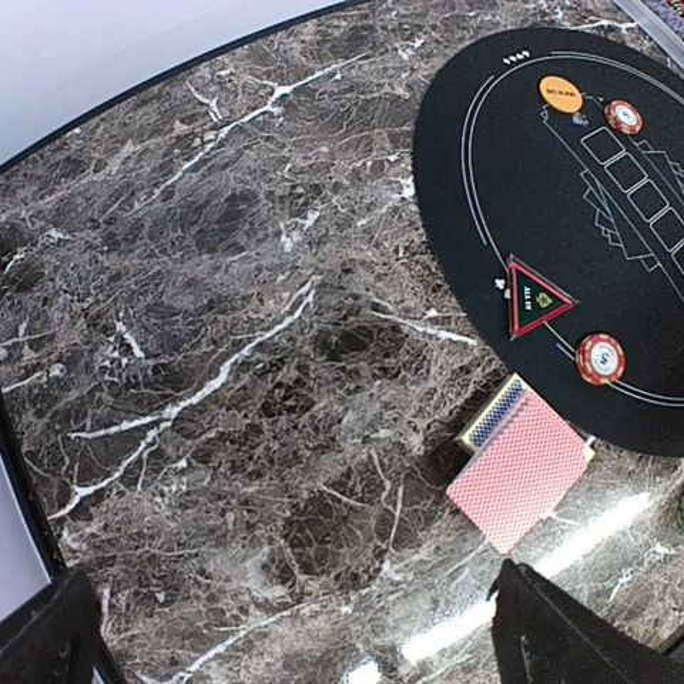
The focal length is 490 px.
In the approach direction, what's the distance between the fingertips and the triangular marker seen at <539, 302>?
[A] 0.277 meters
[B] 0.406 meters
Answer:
A
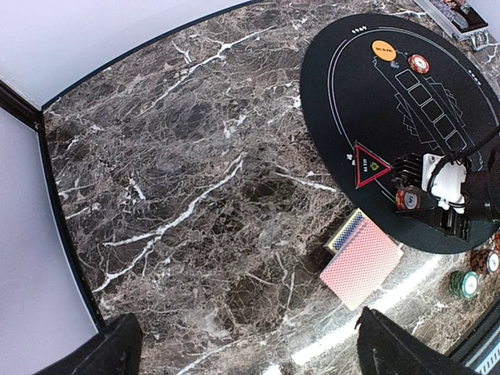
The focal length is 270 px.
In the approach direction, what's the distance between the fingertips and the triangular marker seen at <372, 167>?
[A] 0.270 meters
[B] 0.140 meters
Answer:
A
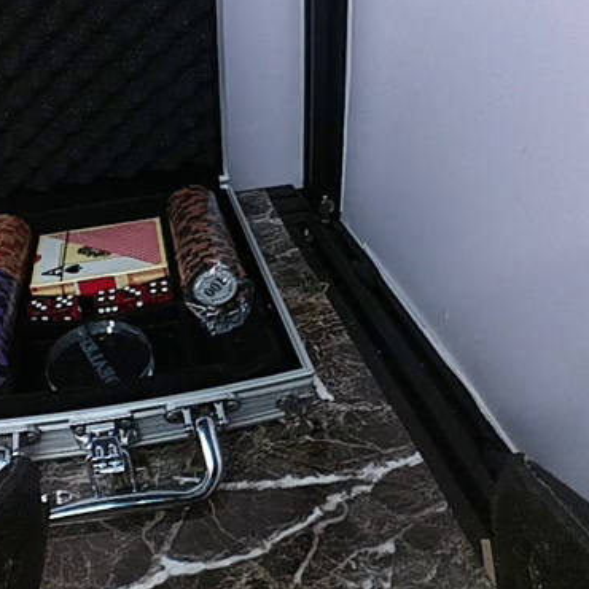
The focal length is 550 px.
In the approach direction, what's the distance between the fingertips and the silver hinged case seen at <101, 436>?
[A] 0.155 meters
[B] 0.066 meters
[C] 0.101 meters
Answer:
C
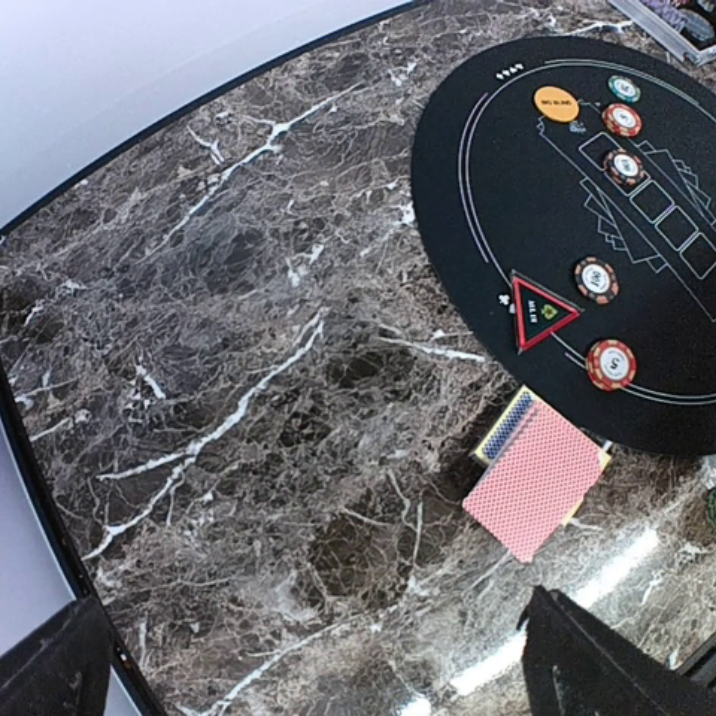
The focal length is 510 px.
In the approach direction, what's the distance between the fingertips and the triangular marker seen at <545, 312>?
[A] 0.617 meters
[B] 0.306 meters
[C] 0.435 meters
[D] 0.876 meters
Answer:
B
